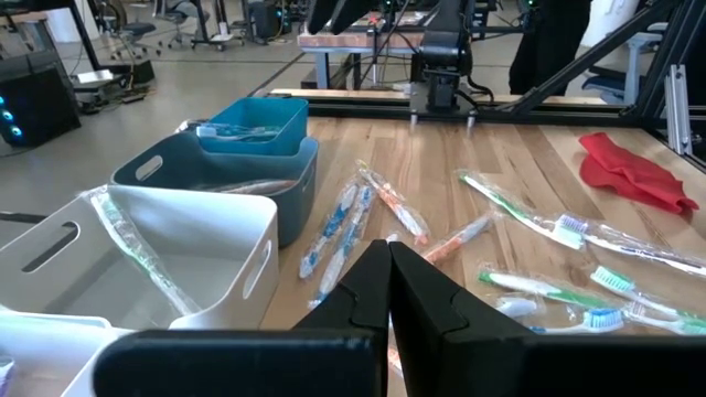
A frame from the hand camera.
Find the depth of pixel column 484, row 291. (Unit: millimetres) About 331 millimetres.
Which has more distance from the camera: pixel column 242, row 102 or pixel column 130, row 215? Pixel column 242, row 102.
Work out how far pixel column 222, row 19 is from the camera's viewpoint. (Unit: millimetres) About 5260 millimetres.
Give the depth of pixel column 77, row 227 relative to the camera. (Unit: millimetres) About 329 millimetres.
